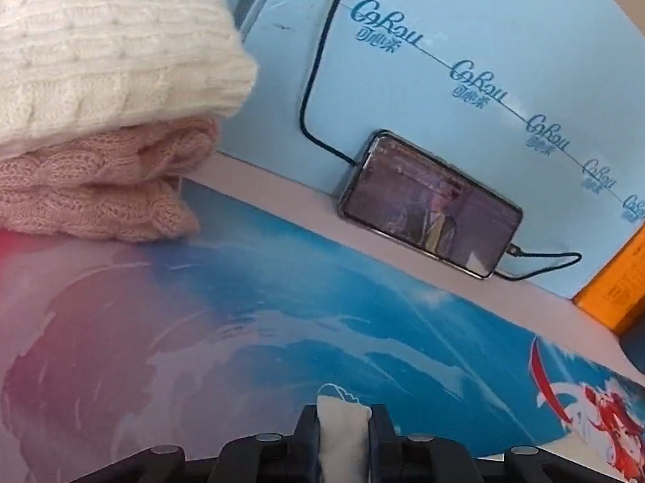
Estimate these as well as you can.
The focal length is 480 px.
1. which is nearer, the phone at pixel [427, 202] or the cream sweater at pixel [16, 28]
the cream sweater
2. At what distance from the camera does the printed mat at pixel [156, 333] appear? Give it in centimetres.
around 18.8 centimetres
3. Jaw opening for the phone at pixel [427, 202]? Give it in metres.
around 0.075 metres
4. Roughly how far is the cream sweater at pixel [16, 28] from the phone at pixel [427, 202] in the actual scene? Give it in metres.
around 0.317 metres
